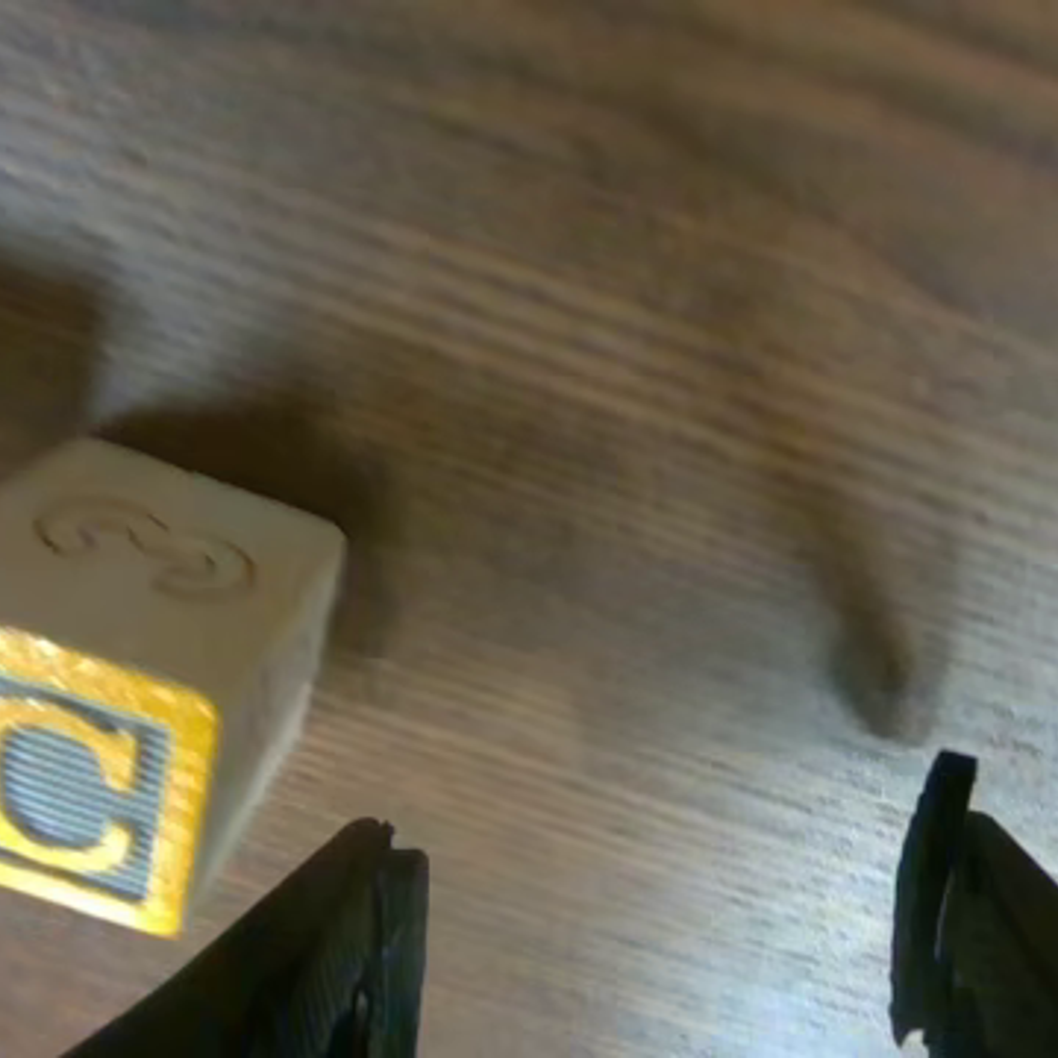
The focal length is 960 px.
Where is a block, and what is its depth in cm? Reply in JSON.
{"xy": [83, 645], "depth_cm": 7.6}
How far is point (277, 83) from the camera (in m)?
0.080
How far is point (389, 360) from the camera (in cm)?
9.0
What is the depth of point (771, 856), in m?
0.115
